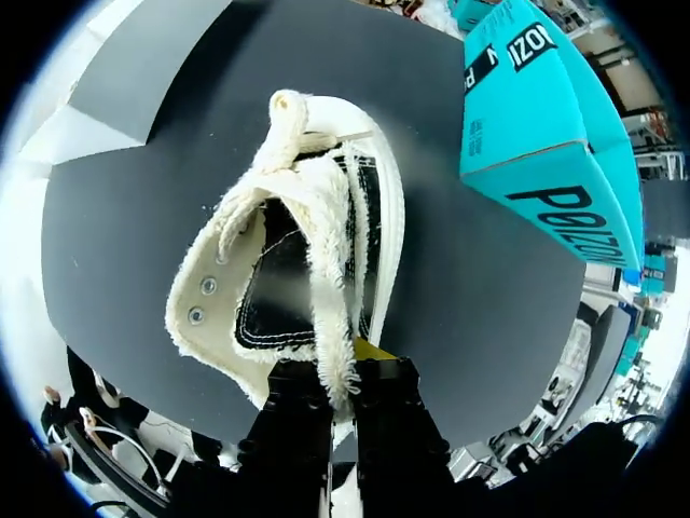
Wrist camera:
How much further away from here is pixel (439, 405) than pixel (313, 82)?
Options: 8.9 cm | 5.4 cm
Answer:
5.4 cm
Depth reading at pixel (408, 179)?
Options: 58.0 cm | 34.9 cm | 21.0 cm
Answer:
21.0 cm
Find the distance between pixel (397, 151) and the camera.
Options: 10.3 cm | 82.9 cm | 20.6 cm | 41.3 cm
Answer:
20.6 cm
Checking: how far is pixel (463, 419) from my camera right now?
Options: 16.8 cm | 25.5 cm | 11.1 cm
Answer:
25.5 cm
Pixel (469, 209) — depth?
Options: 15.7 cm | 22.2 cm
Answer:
22.2 cm
